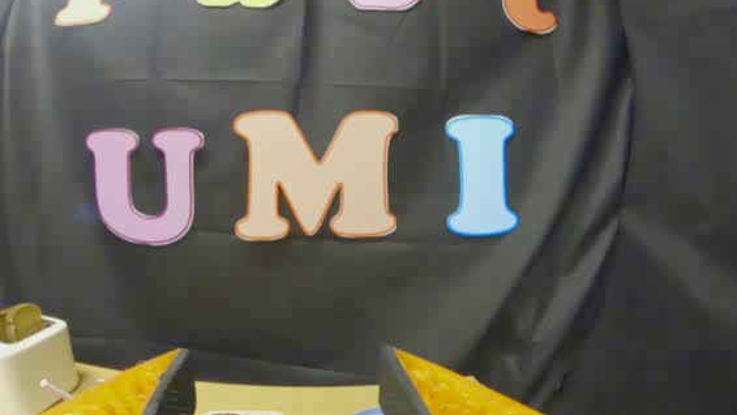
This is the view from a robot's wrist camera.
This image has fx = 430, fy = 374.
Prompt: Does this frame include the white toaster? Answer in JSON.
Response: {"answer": true}

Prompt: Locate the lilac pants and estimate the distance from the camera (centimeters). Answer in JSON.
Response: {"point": null, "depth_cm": null}

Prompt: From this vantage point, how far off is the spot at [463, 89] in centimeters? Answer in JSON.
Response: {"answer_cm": 91.9}

